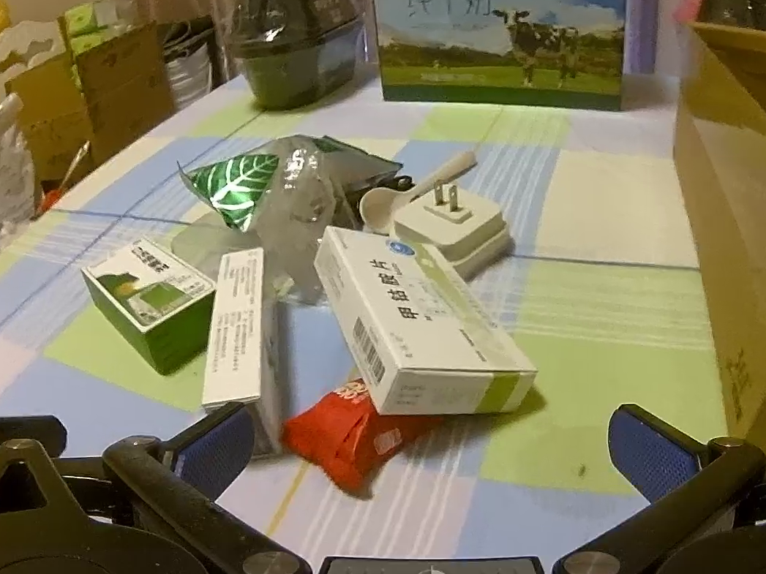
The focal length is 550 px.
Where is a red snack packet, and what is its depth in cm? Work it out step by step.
Position in the image: (353, 429)
Edges: (327, 393), (388, 459)
Size in pixels = √((388 − 327)² + (459 − 393)²) = 90 px
Real size ≈ 3.9 cm
Depth = focal length × real size / size in pixels = 550 × 3.9 / 90 = 23.8 cm
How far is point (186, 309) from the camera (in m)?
0.280
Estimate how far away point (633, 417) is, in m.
0.118
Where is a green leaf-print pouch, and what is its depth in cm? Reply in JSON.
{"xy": [234, 188], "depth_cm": 34.0}
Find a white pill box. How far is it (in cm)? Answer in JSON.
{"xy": [418, 322], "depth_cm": 24.2}
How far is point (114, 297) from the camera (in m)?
0.289
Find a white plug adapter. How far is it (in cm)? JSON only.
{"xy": [453, 227], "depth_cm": 33.4}
